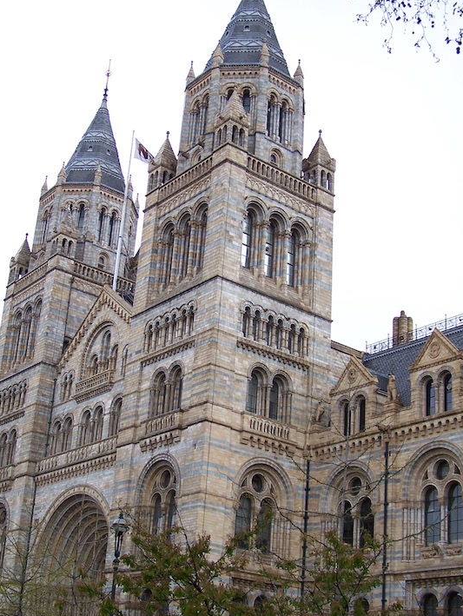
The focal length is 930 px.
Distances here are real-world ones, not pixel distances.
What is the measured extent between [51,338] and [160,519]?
697 inches

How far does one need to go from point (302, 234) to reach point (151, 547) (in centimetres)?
2961

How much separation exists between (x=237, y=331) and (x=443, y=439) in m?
9.96

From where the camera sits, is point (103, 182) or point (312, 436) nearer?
point (312, 436)

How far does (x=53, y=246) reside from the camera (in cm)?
5610

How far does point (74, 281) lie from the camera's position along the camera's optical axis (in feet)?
183

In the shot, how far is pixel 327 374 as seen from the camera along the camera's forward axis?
141 ft

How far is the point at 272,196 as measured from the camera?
1732 inches

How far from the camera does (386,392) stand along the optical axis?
40.0 meters

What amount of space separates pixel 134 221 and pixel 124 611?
33.1 meters

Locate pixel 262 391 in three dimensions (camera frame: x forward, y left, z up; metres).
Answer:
(40.43, -1.37, -3.65)

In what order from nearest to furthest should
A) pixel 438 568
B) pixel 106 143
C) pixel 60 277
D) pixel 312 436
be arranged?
pixel 438 568 < pixel 312 436 < pixel 60 277 < pixel 106 143

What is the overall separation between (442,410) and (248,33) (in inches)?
954

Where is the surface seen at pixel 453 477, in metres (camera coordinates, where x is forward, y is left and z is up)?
(34.32, -8.21, -6.28)

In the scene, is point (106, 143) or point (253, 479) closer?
point (253, 479)

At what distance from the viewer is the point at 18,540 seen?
158 ft

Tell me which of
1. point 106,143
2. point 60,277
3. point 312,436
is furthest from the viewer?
point 106,143

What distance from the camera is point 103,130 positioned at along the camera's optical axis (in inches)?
2585

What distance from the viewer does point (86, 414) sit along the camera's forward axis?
4883 centimetres

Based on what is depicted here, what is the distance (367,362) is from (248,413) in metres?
9.03

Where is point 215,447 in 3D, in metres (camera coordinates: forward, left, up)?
(37.12, 0.63, -5.60)

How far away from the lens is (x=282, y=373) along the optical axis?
41.2 metres
